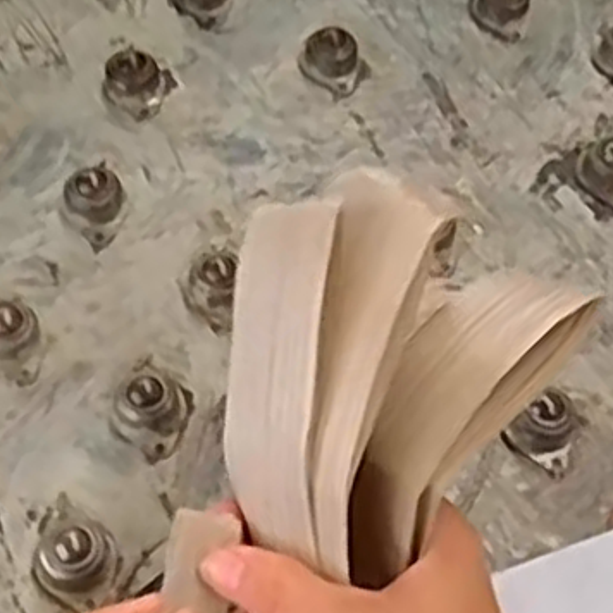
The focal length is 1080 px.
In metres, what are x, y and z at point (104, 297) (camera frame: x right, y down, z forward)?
(-0.091, -0.004, 0.487)

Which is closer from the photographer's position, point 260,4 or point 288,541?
point 288,541

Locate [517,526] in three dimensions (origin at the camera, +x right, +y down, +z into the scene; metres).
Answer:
(0.086, 0.090, 0.437)

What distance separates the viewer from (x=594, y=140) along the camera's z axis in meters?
0.55

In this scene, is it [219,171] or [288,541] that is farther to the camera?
[219,171]

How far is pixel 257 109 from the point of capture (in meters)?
0.55

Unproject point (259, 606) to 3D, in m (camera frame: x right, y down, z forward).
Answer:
(-0.014, 0.087, 0.308)

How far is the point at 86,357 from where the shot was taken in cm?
46.9

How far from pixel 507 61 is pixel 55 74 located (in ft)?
0.78

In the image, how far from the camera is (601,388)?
47.9 centimetres

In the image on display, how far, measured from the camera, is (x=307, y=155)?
540 mm

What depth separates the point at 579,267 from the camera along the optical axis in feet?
1.68

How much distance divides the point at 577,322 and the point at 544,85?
281 millimetres

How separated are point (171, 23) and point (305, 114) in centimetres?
9.4

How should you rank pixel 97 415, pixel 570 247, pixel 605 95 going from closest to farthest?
pixel 97 415
pixel 570 247
pixel 605 95

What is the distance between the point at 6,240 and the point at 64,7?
0.15m

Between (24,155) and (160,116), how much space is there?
0.229 ft

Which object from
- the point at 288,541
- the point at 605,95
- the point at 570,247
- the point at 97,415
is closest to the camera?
the point at 288,541

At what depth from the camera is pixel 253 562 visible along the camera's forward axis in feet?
1.04

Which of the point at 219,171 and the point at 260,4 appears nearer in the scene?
the point at 219,171

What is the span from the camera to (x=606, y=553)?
1.296 ft

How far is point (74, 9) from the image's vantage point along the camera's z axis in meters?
0.59

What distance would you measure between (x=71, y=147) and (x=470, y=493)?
0.833 ft
